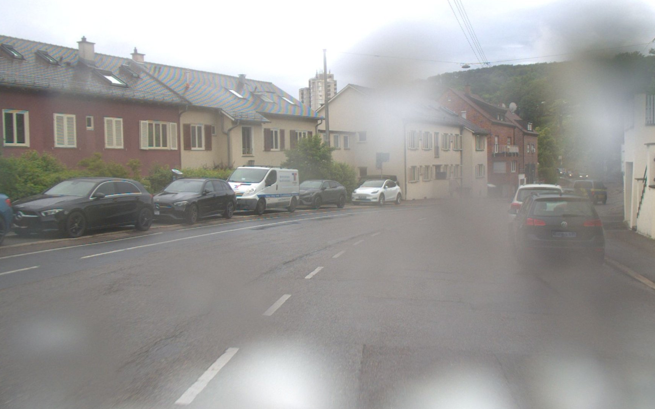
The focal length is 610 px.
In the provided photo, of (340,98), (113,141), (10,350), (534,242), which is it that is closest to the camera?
(10,350)

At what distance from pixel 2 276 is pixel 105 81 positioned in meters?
23.6

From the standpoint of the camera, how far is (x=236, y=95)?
135 feet

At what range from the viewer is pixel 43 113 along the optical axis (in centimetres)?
2724

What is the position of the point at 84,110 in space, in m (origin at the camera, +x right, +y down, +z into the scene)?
(-11.53, -4.28, 29.22)

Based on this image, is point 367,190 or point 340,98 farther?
point 340,98

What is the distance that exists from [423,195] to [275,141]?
16.4m

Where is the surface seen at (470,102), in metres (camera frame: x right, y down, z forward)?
(17.01, -11.61, 72.72)

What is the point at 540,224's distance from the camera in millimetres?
12274

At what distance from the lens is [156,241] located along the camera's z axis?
51.4ft

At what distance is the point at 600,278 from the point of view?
10.9 m

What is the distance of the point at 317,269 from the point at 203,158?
26.7 meters

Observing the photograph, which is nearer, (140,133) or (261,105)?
(140,133)

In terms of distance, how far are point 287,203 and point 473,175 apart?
37.3m

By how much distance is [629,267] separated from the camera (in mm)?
11723

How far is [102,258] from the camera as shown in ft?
39.8

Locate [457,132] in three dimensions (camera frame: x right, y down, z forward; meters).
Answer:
(12.93, -6.82, 60.66)

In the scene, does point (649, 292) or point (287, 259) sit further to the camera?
point (287, 259)

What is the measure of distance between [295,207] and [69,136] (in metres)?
10.9

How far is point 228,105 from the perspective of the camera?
127 ft

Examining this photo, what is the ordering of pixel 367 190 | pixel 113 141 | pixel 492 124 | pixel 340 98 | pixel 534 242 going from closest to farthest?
1. pixel 534 242
2. pixel 113 141
3. pixel 367 190
4. pixel 340 98
5. pixel 492 124

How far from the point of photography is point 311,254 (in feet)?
44.8

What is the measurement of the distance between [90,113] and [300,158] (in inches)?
506
